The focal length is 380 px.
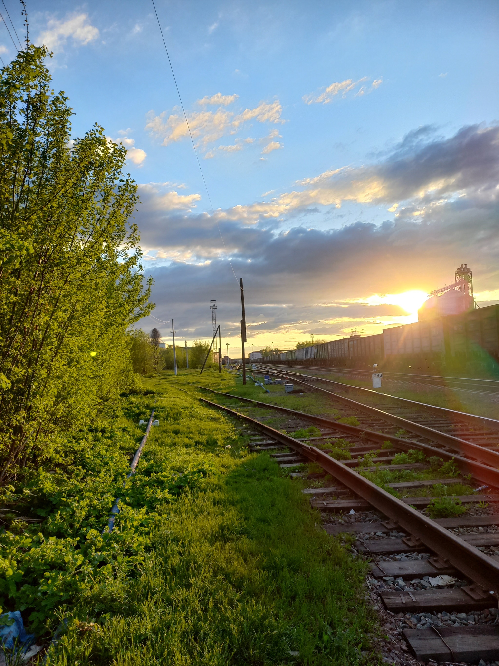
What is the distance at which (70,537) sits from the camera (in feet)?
12.8

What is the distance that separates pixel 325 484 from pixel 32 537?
148 inches

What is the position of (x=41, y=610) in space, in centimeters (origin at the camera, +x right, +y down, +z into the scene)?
(-159, 212, 290)

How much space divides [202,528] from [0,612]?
6.26ft

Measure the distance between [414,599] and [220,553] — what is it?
5.55 feet

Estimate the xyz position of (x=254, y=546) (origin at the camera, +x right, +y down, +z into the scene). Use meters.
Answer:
(0.05, 2.07, 3.67)

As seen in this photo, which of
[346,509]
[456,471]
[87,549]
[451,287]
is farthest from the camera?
[451,287]

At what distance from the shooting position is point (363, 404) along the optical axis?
12500mm

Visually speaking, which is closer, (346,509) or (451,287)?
(346,509)

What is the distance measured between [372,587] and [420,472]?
322 centimetres

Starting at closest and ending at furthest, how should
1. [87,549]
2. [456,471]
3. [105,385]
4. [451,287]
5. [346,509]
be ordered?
[87,549]
[346,509]
[456,471]
[105,385]
[451,287]

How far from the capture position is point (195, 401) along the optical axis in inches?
672

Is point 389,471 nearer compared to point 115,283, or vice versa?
point 389,471

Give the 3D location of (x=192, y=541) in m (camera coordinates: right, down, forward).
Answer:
(-0.59, 2.13, 3.88)

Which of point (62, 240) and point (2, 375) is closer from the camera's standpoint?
point (2, 375)

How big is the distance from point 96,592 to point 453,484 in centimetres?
453

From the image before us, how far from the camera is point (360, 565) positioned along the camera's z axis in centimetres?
335

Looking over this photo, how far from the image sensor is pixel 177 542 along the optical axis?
12.9 feet

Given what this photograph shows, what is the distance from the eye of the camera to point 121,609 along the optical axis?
114 inches

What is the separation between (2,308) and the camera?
4.82 metres

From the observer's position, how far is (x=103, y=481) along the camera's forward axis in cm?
550

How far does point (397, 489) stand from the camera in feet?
17.0

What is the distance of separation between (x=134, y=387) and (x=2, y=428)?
1334cm
